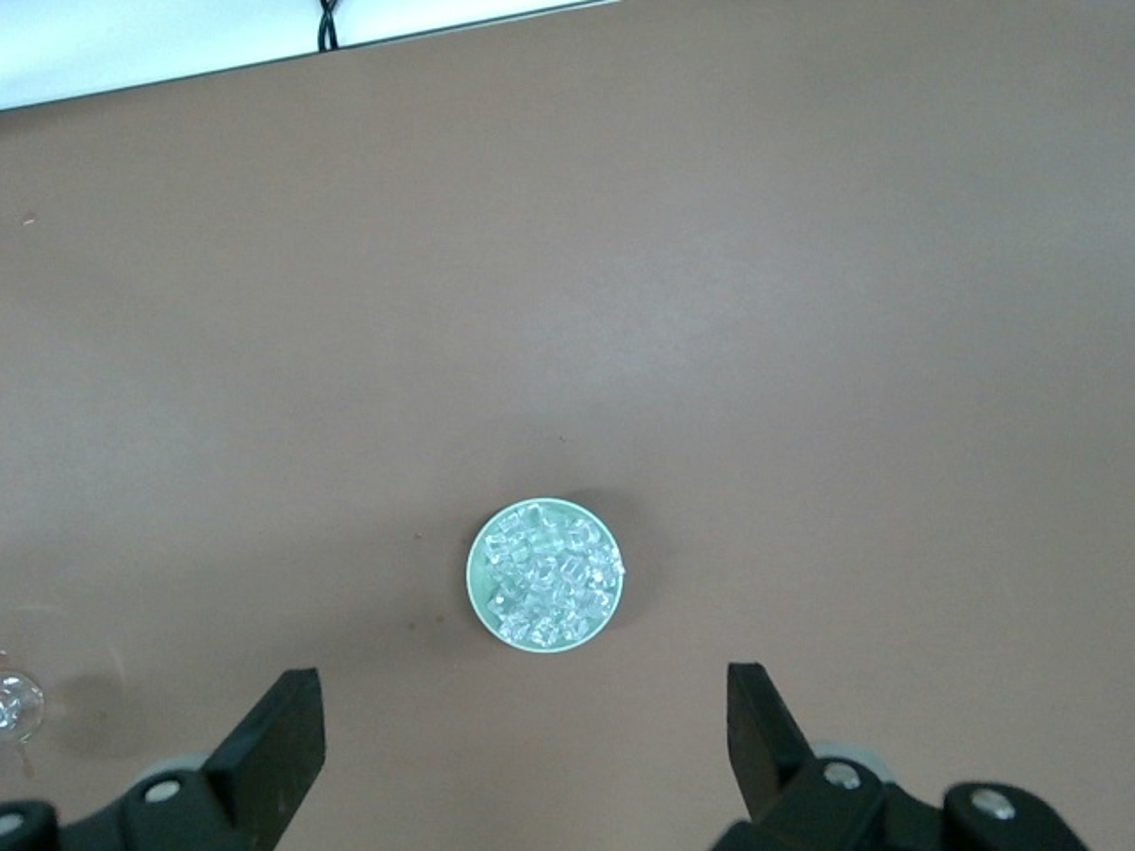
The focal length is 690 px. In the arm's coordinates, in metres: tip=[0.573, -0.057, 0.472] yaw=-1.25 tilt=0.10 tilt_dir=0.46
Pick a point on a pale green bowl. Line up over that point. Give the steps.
Pale green bowl: pixel (479, 594)
Where the gripper would land: (562, 483)
Offset right in the picture ≈ -0.073 m
Offset up in the picture ≈ -0.092 m
Picture right, in the arm's axes = (cos(yaw), sin(yaw)) = (cos(-1.25), sin(-1.25)) = (0.315, -0.949)
Picture up, in the arm's axes = (-sin(yaw), cos(yaw)) = (0.949, 0.315)
Move = offset right × picture right + offset up × picture up = -0.073 × (0.315, -0.949) + (-0.092) × (0.949, 0.315) = (-0.110, 0.040) m
Target = tip + move = (0.573, -0.057) + (-0.110, 0.040) = (0.463, -0.017) m
Distance to move = √((-0.110)² + 0.040²) = 0.117 m
Already lined up (within 0.02 m)? 0.117 ≥ 0.02, so no
